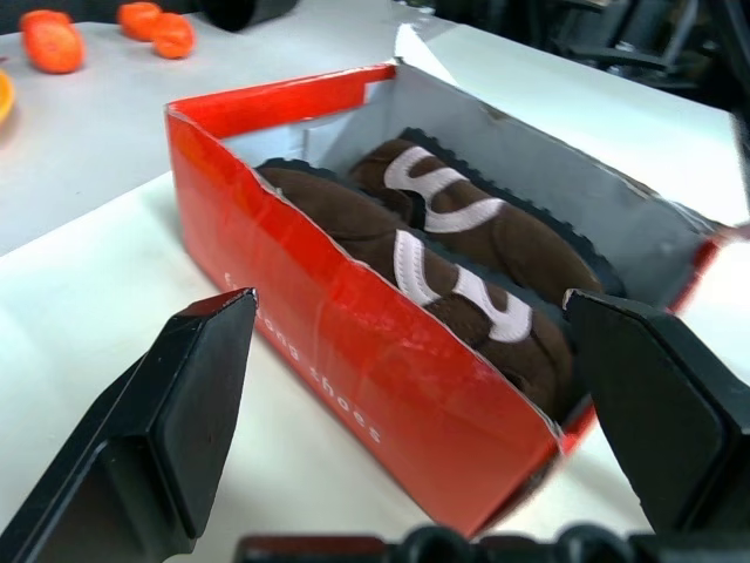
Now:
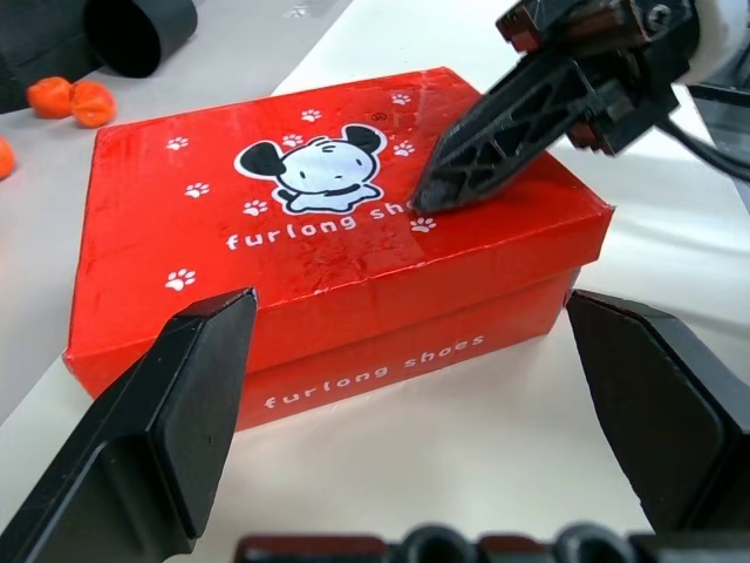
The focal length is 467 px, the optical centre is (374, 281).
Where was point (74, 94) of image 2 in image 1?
[159, 21]
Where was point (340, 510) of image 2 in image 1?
[240, 467]
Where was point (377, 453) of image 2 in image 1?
[300, 426]
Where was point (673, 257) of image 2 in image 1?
hidden
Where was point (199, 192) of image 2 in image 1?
moved
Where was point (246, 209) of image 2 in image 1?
moved
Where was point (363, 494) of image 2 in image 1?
[270, 460]
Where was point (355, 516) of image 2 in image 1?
[253, 478]
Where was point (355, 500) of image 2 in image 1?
[259, 462]
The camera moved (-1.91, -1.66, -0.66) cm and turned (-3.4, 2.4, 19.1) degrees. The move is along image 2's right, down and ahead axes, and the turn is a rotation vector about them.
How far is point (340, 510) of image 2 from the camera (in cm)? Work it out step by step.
In image 1: (240, 467)
Lens distortion: small
Corrected for the turn = (240, 467) rotated by (3.4, -2.4, -19.1) degrees = (286, 474)
Shift in x = 286 - 340 = -54 px
Pixels from centre = 286 - 374 = -88 px
Depth = (focal length * move right - pixels from centre * move ahead) / shift = (467 * (-1.91) - (-88) * (-0.66)) / (-54) = (-891.97 - 58.08) / (-54) = -950.05 / (-54) = 17.6 cm
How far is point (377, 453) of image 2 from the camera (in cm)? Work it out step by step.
In image 1: (300, 426)
Lens distortion: small
Corrected for the turn = (300, 426) rotated by (3.4, -2.4, -19.1) degrees = (328, 416)
Shift in x = 328 - 377 = -49 px
Pixels from centre = 328 - 374 = -46 px
Depth = (focal length * move right - pixels from centre * move ahead) / shift = (467 * (-1.91) - (-46) * (-0.66)) / (-49) = (-891.97 - 30.36) / (-49) = -922.33 / (-49) = 18.8 cm
